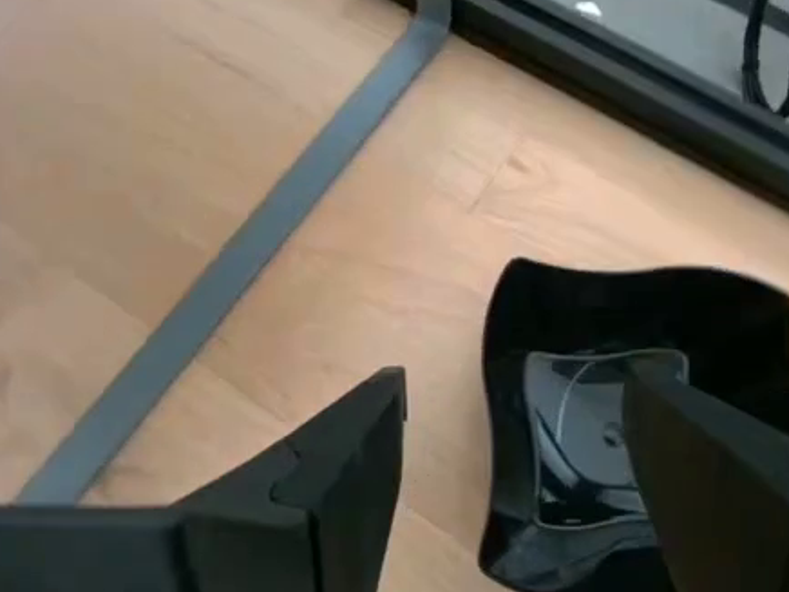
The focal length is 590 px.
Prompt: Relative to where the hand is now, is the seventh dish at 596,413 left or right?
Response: right

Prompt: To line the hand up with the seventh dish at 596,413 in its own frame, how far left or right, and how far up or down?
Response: 33 mm to the right / 42 mm down

